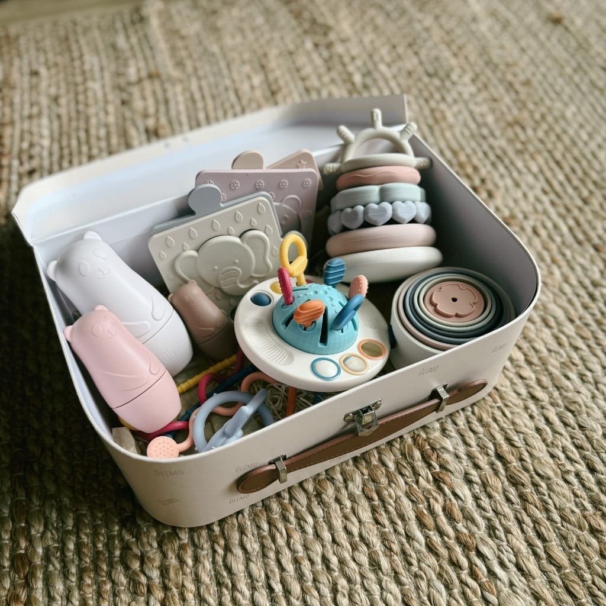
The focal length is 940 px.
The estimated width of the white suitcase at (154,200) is 0.340 meters.
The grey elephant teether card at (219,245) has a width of 0.103 meters.
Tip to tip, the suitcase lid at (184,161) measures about 0.343 meters.
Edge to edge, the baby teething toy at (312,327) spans 0.115 meters.
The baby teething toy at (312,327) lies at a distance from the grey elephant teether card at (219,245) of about 0.110 meters.
